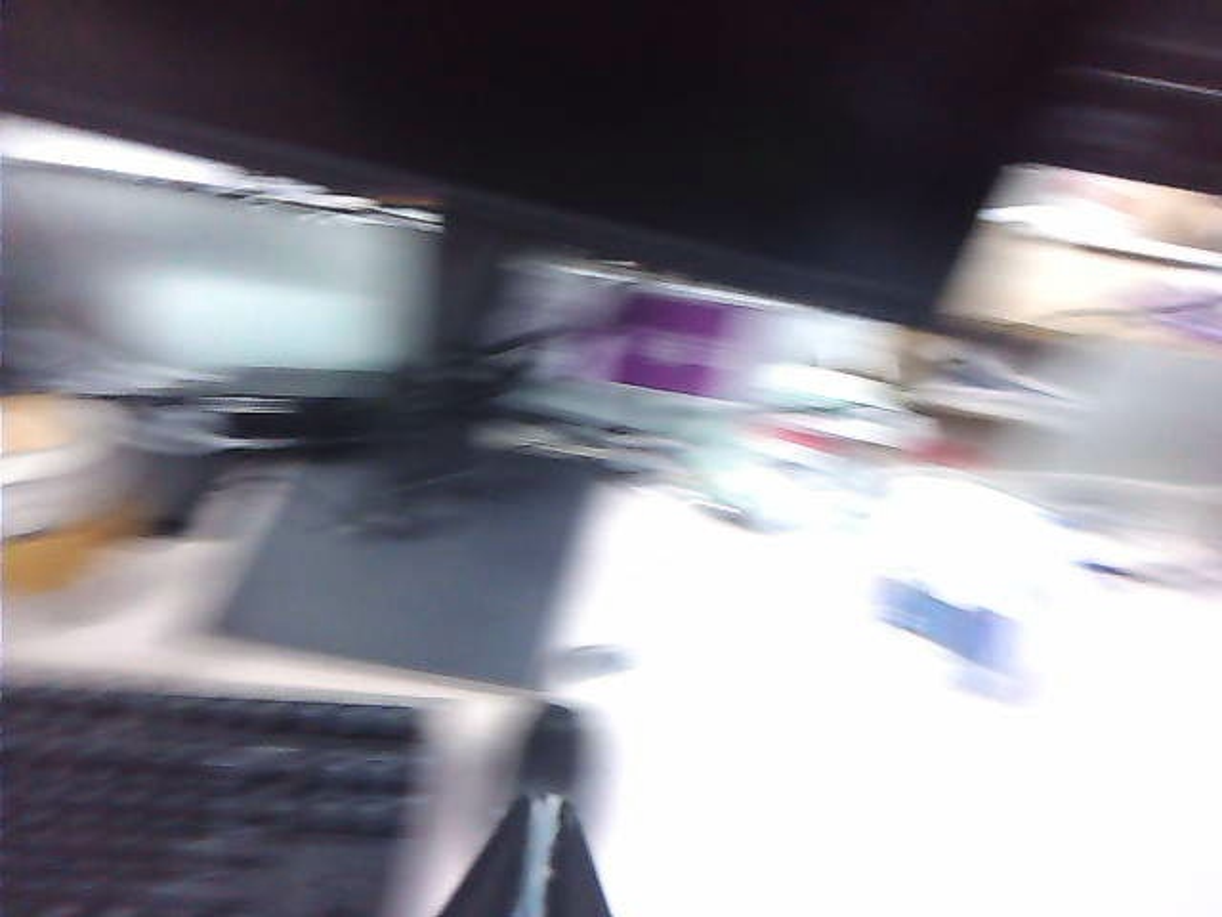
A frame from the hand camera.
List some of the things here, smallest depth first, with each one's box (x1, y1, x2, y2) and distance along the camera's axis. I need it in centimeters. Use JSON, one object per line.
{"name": "black monitor", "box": [4, 0, 1090, 323], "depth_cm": 35.7}
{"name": "black keyboard", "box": [0, 686, 424, 917], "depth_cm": 40.6}
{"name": "dark gray mat", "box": [220, 455, 592, 688], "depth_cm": 57.2}
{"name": "purple box", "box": [611, 290, 743, 397], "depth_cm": 62.0}

